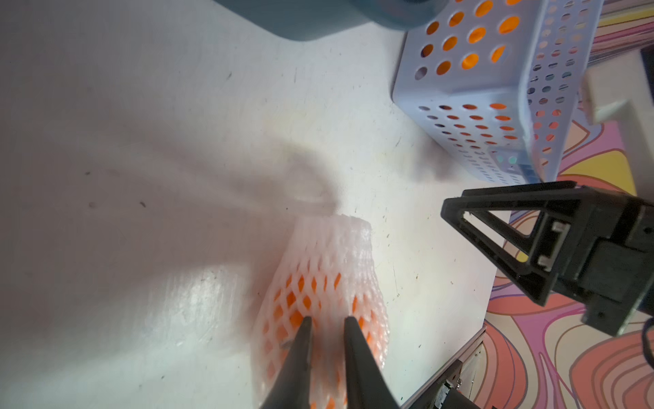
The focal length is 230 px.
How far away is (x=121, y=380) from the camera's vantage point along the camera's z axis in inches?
3.57

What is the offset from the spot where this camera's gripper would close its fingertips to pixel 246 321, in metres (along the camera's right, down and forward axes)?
(-0.044, 0.010, 0.027)

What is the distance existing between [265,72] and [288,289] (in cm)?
9.4

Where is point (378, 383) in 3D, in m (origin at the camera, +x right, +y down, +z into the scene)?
(0.014, 0.046, 0.062)

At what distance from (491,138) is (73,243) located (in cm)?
23.6

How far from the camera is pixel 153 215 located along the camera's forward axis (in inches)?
3.41

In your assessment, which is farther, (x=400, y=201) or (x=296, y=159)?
(x=400, y=201)

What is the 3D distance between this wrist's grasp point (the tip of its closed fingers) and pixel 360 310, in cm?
1.7

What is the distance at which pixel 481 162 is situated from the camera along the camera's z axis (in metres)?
0.23

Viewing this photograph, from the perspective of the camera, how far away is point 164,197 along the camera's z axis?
88 millimetres

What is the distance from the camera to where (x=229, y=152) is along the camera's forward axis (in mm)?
100

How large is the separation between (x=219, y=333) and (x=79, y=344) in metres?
0.05

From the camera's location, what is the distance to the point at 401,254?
22.2 cm

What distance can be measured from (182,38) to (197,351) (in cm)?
12.5

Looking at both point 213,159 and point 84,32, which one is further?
point 213,159

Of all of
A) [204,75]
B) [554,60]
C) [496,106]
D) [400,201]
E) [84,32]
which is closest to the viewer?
[84,32]

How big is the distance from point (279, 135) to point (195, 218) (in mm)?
52

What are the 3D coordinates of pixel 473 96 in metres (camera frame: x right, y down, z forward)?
(0.086, -0.057, 0.134)

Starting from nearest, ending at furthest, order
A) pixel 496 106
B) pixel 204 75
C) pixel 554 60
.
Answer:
pixel 204 75
pixel 496 106
pixel 554 60

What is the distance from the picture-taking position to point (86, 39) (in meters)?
0.07

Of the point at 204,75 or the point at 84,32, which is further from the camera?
the point at 204,75

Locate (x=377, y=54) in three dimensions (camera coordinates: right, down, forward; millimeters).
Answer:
(32, -90, 150)

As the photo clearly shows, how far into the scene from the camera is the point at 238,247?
112 mm

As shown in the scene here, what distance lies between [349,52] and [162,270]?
0.459 ft

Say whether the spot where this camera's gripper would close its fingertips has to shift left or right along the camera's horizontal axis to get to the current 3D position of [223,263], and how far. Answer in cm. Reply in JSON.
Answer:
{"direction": "left", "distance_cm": 5.0}

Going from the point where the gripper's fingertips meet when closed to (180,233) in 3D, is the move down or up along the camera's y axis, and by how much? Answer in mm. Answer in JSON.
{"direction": "up", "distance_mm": 38}

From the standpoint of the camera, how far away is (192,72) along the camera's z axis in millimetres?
86
